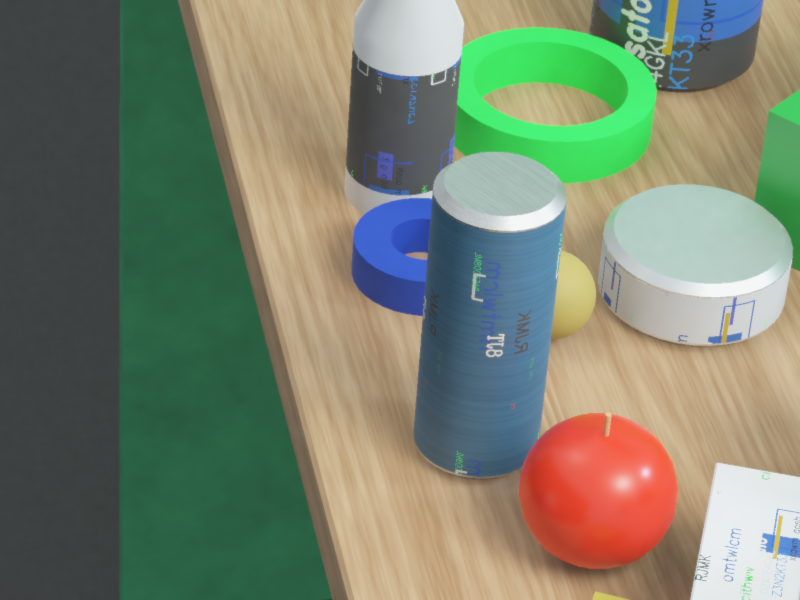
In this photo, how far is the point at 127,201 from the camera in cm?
181.2

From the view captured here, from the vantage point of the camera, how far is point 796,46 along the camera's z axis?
1.487 meters

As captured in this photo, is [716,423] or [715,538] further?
[716,423]

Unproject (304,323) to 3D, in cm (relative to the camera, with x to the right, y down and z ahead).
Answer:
(-4.2, 1.0, 127.3)

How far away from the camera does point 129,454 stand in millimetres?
1937

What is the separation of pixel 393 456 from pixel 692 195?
0.207 meters

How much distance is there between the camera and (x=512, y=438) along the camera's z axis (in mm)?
1180

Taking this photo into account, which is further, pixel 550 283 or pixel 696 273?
pixel 696 273

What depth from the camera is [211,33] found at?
57.62 inches

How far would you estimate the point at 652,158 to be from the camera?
1395 millimetres

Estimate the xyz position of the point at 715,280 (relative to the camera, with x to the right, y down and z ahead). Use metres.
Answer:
(0.138, -0.009, 1.257)

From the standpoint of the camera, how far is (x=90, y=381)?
2.236m

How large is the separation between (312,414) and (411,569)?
104mm

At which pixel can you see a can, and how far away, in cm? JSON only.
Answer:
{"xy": [488, 313], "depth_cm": 113.7}

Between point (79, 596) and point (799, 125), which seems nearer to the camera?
point (799, 125)

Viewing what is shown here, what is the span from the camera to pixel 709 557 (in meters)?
1.097

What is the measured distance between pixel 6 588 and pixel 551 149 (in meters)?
0.815

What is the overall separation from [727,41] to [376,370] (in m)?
0.295
